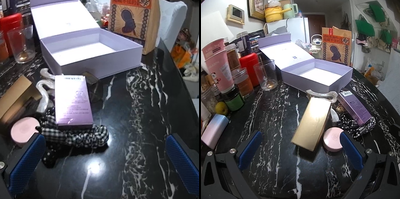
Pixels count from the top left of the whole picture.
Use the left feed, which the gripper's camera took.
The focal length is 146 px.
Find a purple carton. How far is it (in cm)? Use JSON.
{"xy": [73, 101], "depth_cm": 20.2}
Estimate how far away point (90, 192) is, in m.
0.14
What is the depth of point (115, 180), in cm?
15.8
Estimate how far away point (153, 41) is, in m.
0.45
